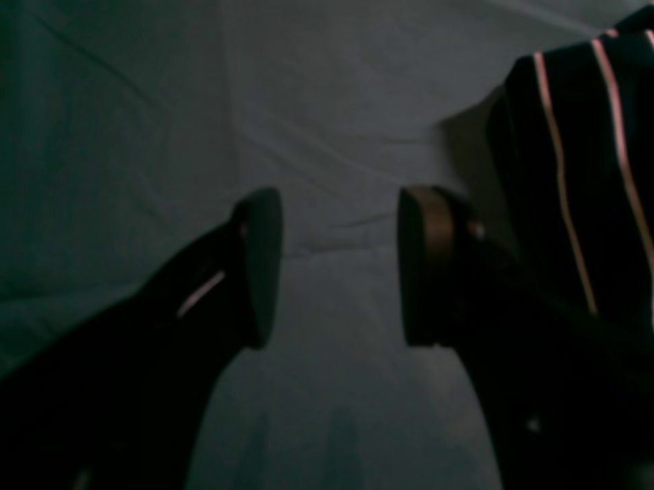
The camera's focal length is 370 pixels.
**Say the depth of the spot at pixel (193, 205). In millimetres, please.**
230

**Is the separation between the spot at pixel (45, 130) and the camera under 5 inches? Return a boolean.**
false

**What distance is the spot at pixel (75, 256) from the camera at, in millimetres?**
236

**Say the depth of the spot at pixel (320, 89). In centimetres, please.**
23

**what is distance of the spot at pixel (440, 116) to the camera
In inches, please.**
9

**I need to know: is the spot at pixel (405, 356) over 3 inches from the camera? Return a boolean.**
true

